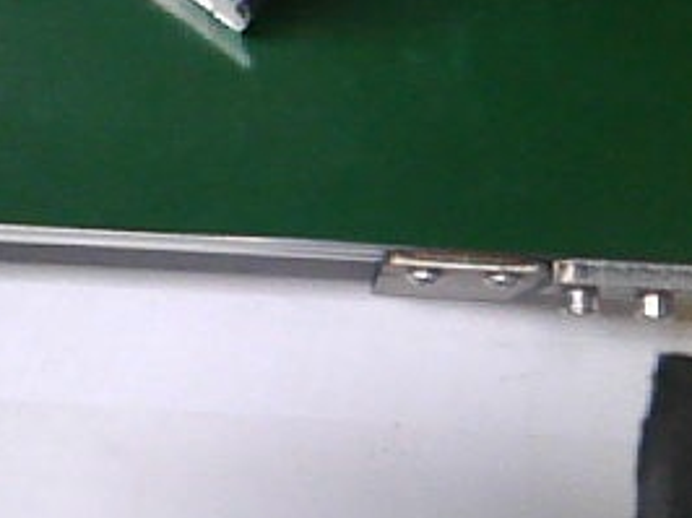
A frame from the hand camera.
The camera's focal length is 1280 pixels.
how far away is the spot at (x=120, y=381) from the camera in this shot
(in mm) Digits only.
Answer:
324
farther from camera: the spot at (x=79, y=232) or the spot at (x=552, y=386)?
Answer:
spot at (x=552, y=386)
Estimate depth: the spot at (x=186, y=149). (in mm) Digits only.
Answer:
262
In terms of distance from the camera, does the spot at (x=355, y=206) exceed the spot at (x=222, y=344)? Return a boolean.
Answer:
False
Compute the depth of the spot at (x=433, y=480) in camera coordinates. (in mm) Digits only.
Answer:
322
